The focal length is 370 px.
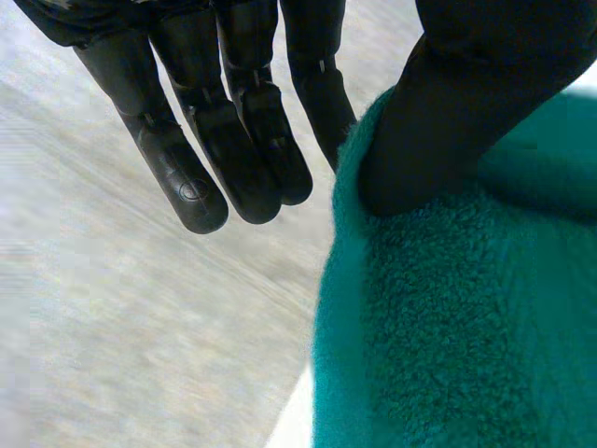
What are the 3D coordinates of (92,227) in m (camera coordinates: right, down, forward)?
(-0.277, 0.000, 0.487)

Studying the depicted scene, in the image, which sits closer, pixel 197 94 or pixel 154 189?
pixel 197 94

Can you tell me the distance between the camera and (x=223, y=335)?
19.70 inches

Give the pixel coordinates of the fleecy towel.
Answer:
(466, 327)

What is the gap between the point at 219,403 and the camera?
1.565 ft

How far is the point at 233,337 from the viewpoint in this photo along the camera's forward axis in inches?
19.81

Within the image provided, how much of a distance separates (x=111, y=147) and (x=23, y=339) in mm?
270

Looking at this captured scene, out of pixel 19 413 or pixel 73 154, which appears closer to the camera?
pixel 19 413

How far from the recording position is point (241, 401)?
48.5 centimetres

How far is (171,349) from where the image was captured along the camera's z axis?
1.565ft

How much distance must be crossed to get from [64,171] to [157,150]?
463 mm

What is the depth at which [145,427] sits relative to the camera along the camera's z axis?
0.45 meters

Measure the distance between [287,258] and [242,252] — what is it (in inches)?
2.68

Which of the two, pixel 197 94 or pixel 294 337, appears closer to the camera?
pixel 197 94

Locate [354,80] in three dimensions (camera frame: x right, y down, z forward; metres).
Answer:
(0.102, -0.274, 0.683)

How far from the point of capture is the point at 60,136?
50.5 centimetres

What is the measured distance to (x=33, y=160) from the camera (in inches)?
19.17

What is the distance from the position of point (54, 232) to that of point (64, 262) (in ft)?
0.14
